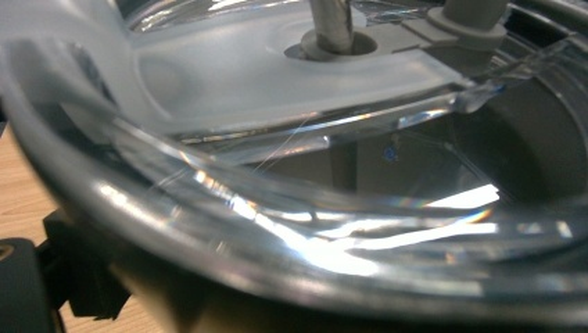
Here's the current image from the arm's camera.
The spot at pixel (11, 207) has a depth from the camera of 0.258 meters.
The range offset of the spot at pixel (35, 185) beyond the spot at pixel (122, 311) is 0.078 meters.
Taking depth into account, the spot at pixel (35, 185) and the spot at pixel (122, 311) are 0.169 meters apart.
